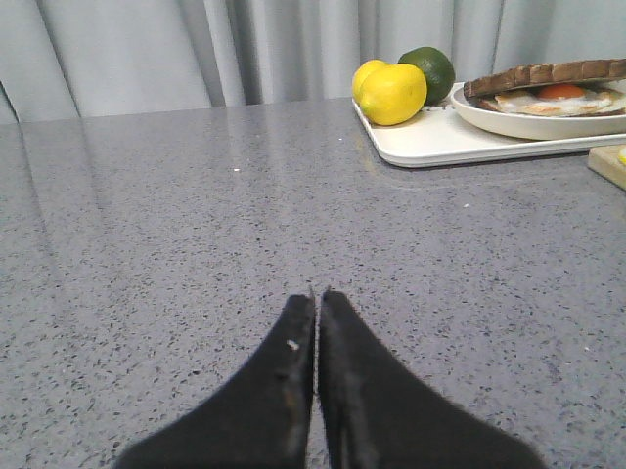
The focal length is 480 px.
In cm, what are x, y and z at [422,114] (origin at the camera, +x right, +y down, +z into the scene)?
(12.6, -11.4, 55.9)

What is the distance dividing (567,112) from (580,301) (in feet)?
0.879

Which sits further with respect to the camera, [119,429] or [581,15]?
[581,15]

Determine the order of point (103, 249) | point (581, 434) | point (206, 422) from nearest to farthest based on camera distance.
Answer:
point (206, 422), point (581, 434), point (103, 249)

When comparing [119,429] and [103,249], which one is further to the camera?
[103,249]

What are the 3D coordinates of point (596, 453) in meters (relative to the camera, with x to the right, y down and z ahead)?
(0.096, 0.082, 0.163)

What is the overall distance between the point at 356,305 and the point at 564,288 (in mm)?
106

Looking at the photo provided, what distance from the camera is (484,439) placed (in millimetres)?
62

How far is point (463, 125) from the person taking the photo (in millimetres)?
508

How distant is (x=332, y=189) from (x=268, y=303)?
0.154 meters

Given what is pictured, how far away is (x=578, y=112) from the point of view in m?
0.443

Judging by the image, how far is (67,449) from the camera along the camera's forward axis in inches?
7.17

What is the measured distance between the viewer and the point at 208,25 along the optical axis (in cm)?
65.4

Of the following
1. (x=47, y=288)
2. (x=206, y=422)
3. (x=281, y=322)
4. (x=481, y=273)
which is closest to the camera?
(x=206, y=422)

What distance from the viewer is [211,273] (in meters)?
0.287

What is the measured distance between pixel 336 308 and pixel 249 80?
26.00 inches

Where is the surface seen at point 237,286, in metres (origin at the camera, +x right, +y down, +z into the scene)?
(-0.043, 0.042, 0.272)

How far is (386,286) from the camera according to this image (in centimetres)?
25.9

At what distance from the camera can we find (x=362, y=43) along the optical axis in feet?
2.271

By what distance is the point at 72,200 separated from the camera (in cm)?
41.7

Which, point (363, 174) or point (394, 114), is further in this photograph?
point (394, 114)

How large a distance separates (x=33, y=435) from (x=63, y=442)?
1.5cm

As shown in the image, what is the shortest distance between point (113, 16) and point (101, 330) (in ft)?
1.706
